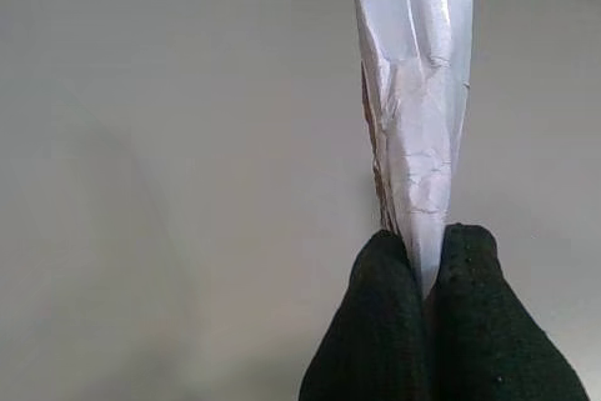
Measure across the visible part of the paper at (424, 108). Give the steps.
Actual size ≈ 1.8 cm
Endpoints: (366, 108), (465, 108)
Size in the image = 465 - 366 = 99 px
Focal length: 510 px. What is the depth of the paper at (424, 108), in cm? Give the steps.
Depth = focal length × actual size / size in the image = 510 × 1.8 / 99 = 9.3 cm
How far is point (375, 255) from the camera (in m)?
0.082
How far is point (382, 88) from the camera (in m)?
0.092
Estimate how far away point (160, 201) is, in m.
0.220
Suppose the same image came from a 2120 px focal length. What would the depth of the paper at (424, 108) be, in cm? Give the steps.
Depth = focal length × actual size / size in the image = 2120 × 1.8 / 99 = 38.5 cm
